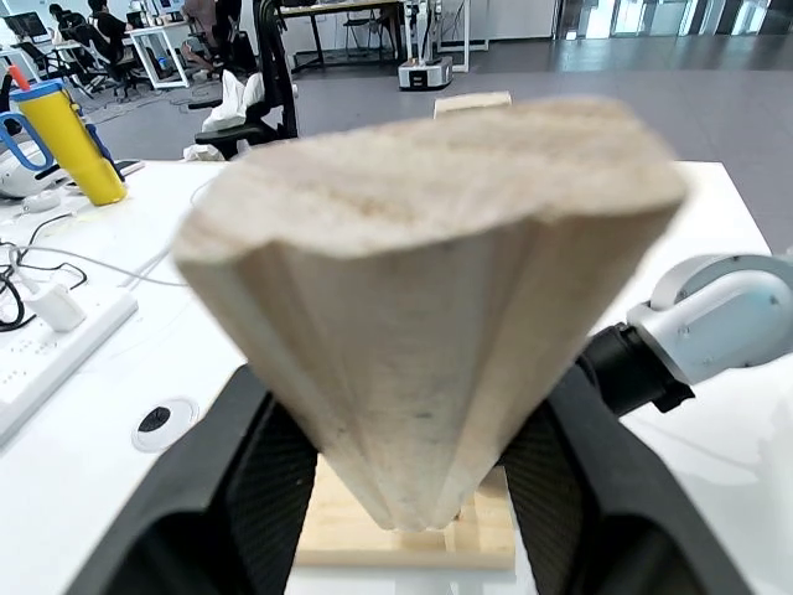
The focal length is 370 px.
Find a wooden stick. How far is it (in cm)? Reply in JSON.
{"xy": [409, 275], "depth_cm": 4.2}
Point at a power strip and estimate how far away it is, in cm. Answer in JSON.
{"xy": [42, 356], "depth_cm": 40.0}
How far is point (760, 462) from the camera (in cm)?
27.0
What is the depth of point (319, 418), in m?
0.07
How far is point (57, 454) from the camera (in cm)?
33.9
